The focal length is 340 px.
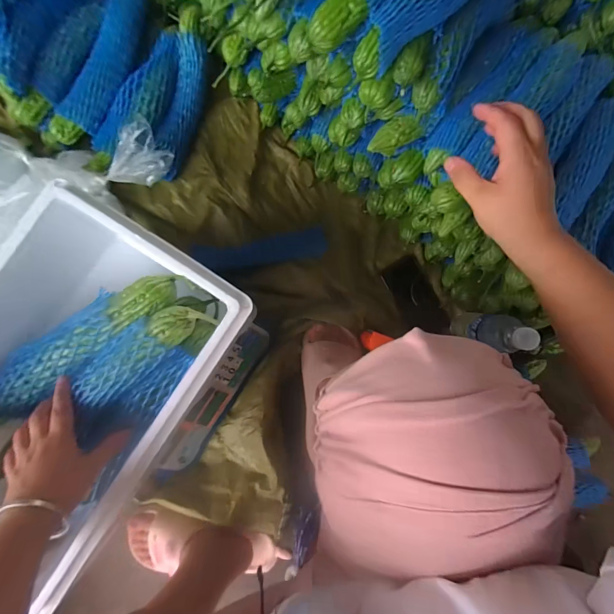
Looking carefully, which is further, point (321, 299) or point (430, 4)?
point (321, 299)

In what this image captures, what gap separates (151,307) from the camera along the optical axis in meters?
0.396

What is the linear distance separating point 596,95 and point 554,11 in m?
0.207

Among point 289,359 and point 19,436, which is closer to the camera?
point 19,436

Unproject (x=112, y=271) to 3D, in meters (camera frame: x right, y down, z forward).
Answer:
(-0.299, -0.055, 0.516)

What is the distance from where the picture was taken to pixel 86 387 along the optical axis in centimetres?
39.1

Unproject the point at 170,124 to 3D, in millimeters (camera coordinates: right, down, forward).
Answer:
(-246, -328, 602)

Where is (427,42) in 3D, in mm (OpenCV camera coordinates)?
(150, -331, 419)

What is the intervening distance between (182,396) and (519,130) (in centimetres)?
41.5

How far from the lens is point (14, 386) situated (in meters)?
0.415

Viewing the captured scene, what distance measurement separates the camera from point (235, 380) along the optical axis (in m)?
0.595

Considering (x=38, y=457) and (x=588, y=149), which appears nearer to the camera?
(x=38, y=457)

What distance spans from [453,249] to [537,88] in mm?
240

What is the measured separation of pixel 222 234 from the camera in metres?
0.624

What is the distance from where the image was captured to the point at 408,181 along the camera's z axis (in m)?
0.530

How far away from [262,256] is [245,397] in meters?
0.254

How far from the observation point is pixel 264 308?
0.607 meters

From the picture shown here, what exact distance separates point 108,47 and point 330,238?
0.483 m

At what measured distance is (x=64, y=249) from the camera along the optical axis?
429mm

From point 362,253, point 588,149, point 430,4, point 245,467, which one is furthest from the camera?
point 362,253

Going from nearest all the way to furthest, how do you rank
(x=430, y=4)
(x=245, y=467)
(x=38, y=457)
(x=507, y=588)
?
(x=507, y=588) → (x=38, y=457) → (x=430, y=4) → (x=245, y=467)

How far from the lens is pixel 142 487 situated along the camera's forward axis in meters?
0.573

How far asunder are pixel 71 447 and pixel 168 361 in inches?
5.20
